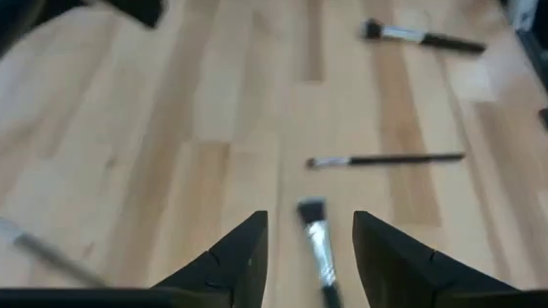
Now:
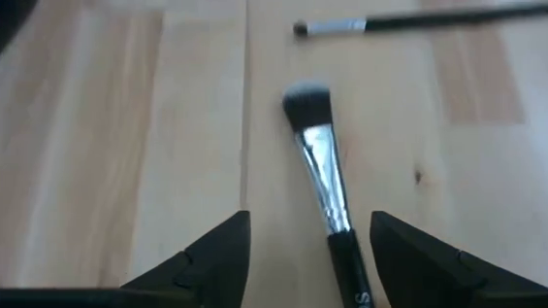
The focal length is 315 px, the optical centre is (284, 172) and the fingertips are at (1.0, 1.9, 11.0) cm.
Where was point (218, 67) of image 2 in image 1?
[262, 182]
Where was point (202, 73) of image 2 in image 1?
[252, 185]
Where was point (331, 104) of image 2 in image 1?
[325, 208]
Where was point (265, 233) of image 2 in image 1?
[283, 292]
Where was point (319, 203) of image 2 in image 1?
[317, 268]
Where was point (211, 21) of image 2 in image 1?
[258, 153]
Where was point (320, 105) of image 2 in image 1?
[318, 208]
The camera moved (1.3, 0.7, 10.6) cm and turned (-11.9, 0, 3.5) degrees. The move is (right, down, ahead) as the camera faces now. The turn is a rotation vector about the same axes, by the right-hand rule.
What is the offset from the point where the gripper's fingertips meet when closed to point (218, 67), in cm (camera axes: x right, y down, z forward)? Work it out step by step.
Same point in image 1: (262, 182)
Lens distortion: small
Without the rotation = (262, 182) rotated by (11.9, 0, -3.5) degrees = (260, 117)
Disparity in y = 117 − 67 = 50 px
Pixels from centre = 117 − 172 = -55 px
Depth = (focal length × move down − pixels from centre × move ahead) / disparity = (315 × 0.7 − (-55) × 10.6) / 50 = (220.5 − (-583)) / 50 = 803.5 / 50 = 16.1 cm
Right of the camera = (x − centre x) × depth / focal length = (218 − 284) × 16.1 / 315 = -3.4 cm
Down from the camera = (y − centre y) × depth / focal length = (67 − 172) × 16.1 / 315 = -5.4 cm
From the fingertips = (right, down, depth) − fingertips = (-3.4, -5.4, 16.1) − (1.0, 1.9, 11.0) = (-4.4, -7.3, 5.1) cm
Would closing now pinch that exact spot? no
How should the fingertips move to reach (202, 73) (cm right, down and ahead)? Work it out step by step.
Same point in image 1: (252, 185)
Lens distortion: small
Without the rotation = (252, 185) rotated by (11.9, 0, -3.5) degrees = (250, 121)
Disparity in x = 250 − 202 = 48 px
Pixels from centre = 250 − 284 = -34 px
Depth = (focal length × move right − pixels from centre × move ahead) / disparity = (315 × 1.3 − (-34) × 10.6) / 48 = (409.5 − (-360.4)) / 48 = 769.9 / 48 = 16.0 cm
Right of the camera = (x − centre x) × depth / focal length = (202 − 284) × 16.0 / 315 = -4.2 cm
Down from the camera = (y − centre y) × depth / focal length = (73 − 172) × 16.0 / 315 = -5.0 cm
From the fingertips = (right, down, depth) − fingertips = (-4.2, -5.0, 16.0) − (1.0, 1.9, 11.0) = (-5.2, -6.9, 5.0) cm
Would closing now pinch that exact spot? no
